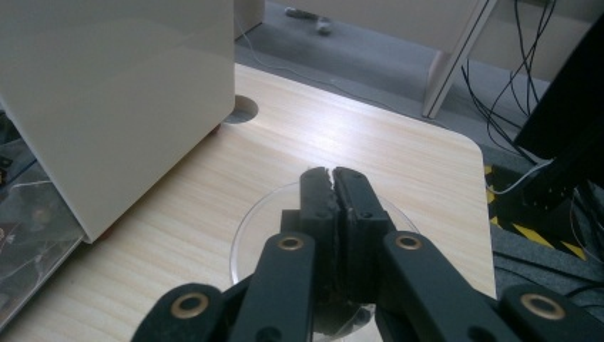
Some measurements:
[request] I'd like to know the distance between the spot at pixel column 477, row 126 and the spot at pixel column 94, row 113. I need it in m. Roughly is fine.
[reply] approx 1.65 meters
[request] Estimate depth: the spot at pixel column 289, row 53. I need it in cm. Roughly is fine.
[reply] It's about 178 centimeters away.
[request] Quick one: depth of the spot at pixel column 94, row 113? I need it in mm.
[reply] 143 millimeters from the camera.
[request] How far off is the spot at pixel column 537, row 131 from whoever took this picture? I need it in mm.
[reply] I'd estimate 1130 millimeters.
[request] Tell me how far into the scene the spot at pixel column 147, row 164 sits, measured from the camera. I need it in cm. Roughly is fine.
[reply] Depth: 19 centimeters.
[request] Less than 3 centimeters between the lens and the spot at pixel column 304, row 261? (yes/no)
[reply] no
